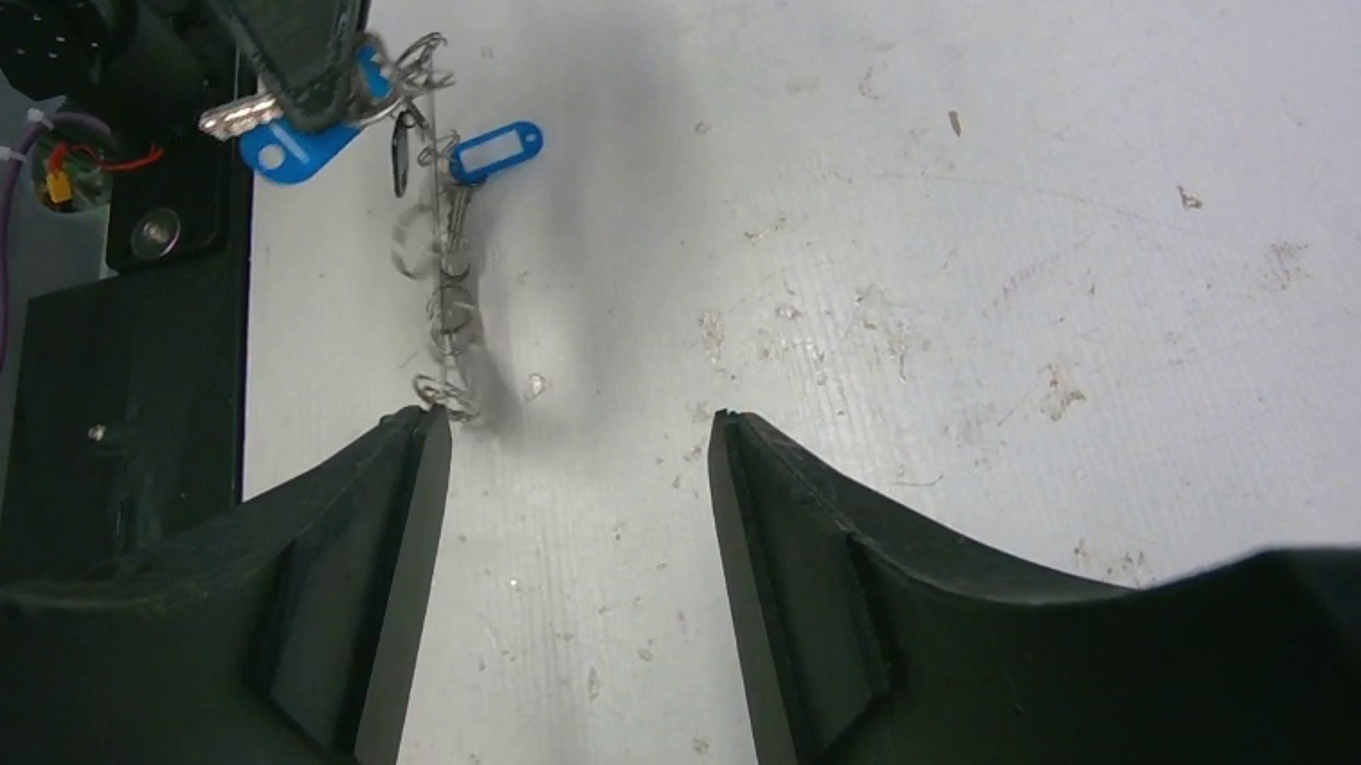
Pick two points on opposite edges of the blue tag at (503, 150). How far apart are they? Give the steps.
Actual span ≈ 4.8 cm
Endpoints: (451, 169), (542, 136)
Span in pixels = √((542 − 451)² + (169 − 136)²) = 97 px
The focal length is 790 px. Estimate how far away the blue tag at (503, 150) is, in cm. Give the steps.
Depth = focal length × actual span ÷ span in pixels = 790 × 4.8 ÷ 97 = 39.1 cm
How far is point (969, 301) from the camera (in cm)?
31.1
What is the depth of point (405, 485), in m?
0.12
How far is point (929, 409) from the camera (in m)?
0.30
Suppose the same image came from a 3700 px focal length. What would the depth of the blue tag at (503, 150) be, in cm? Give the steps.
Depth = focal length × actual span ÷ span in pixels = 3700 × 4.8 ÷ 97 = 183.1 cm
